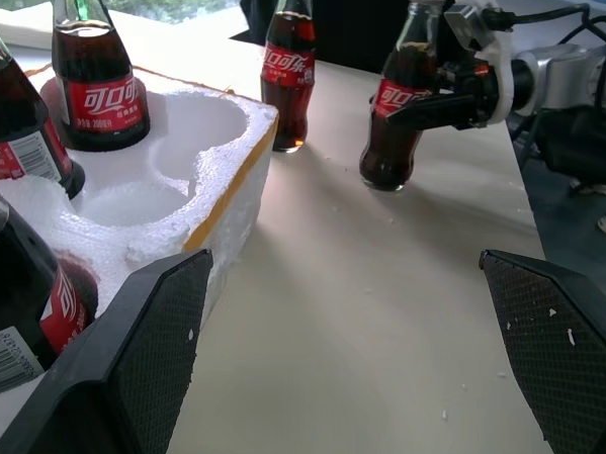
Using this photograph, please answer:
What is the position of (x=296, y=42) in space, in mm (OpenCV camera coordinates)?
(-6, -175, 380)

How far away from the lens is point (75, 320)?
143 mm

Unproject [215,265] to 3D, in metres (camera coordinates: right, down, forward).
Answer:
(-0.054, 0.024, 0.252)

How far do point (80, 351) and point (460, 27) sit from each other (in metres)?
0.366

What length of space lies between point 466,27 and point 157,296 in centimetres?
34.5

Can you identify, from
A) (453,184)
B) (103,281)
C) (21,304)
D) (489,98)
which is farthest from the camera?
(453,184)

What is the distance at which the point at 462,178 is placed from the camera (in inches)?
17.60

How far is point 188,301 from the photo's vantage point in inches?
3.45

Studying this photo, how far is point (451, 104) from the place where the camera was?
340 millimetres

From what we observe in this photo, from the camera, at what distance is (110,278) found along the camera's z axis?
0.528ft

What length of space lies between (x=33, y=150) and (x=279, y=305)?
0.172m

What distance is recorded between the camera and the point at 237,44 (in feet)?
2.231

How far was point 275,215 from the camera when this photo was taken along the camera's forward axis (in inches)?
13.91

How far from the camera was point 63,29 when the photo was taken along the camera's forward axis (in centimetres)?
24.4

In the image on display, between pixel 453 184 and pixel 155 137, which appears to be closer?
pixel 155 137

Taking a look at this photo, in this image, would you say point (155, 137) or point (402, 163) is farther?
point (402, 163)

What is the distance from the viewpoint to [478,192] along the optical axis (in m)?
0.429

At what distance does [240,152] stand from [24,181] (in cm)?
11.5

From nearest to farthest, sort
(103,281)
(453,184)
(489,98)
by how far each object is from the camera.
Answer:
(103,281) < (489,98) < (453,184)

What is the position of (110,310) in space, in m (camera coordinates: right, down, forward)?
(-0.033, 0.014, 0.068)

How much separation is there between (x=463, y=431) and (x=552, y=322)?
19.2 cm

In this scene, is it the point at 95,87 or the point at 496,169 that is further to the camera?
the point at 496,169

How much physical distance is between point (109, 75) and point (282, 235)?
0.555 feet
